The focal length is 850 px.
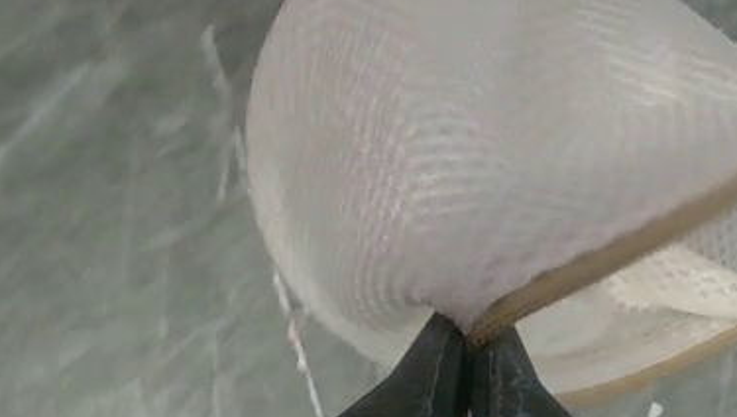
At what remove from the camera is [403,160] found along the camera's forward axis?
14.3 cm

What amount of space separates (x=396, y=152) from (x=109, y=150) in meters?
0.227

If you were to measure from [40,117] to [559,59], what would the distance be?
0.239 m

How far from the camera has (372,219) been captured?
14.6cm

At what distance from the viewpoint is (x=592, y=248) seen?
0.451ft

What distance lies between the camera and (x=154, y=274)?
0.358 m

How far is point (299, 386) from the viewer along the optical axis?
15.03 inches

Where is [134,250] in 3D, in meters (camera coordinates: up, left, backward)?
(-0.017, 0.090, -0.355)

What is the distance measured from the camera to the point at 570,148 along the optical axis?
5.82 inches

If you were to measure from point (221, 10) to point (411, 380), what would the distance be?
273mm

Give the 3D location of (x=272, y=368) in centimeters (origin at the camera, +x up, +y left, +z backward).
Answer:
(-6.9, 4.0, -37.7)

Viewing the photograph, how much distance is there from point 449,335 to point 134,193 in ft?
0.820

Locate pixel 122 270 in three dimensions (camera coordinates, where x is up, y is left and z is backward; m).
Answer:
(-0.025, 0.094, -0.354)

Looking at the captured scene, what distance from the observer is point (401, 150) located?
14.4 centimetres

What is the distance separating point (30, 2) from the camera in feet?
1.092

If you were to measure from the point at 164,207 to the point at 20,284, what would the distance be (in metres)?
0.058

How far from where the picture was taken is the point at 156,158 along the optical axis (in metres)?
0.352
